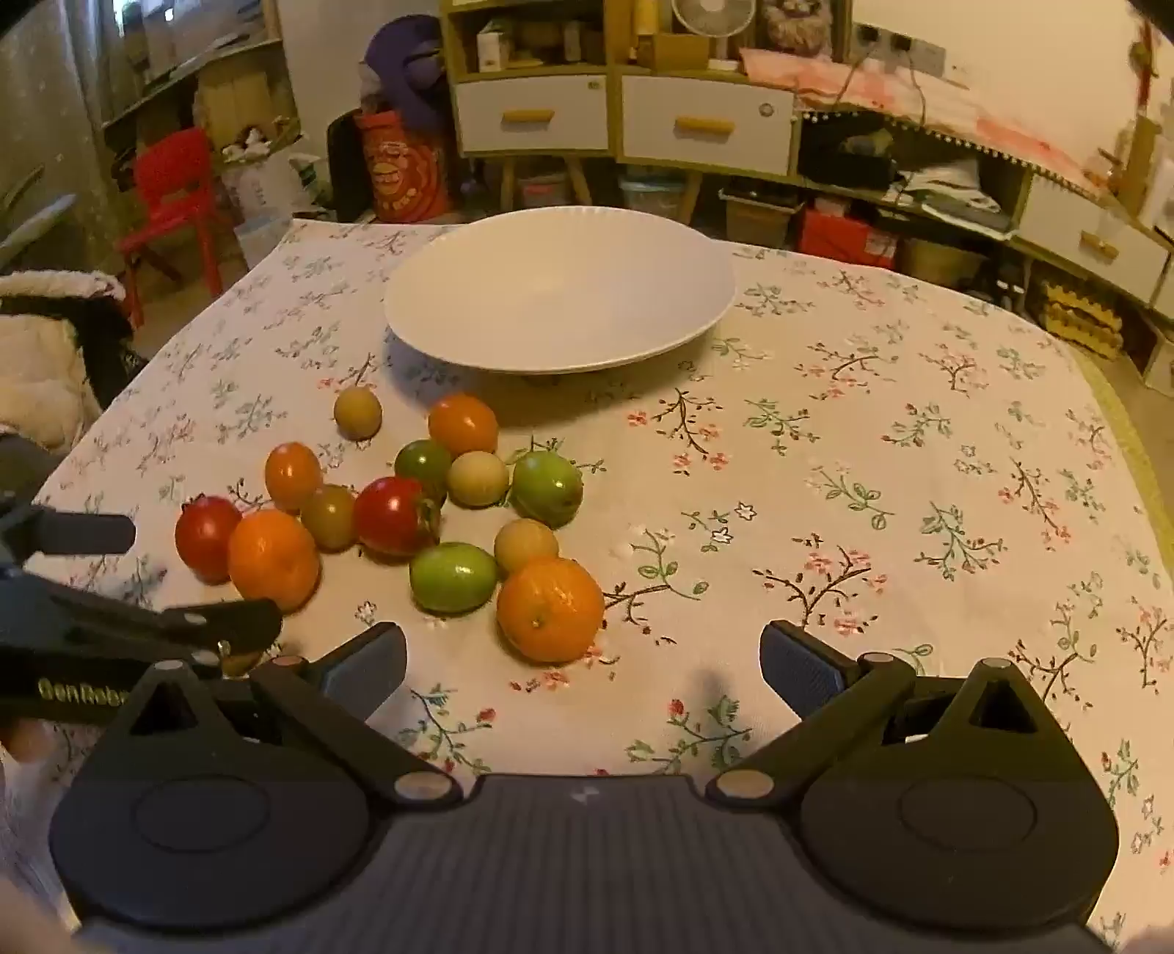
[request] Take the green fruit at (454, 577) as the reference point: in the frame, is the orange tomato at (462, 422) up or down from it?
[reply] Up.
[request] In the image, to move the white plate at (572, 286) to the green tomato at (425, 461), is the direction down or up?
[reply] Down.
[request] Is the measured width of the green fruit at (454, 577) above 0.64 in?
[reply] Yep.
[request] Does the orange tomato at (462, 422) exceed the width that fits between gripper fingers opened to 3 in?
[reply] Nope.
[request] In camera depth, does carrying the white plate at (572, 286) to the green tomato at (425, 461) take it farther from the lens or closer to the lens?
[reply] Closer.
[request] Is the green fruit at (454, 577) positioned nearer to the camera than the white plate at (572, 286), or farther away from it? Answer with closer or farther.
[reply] Closer.
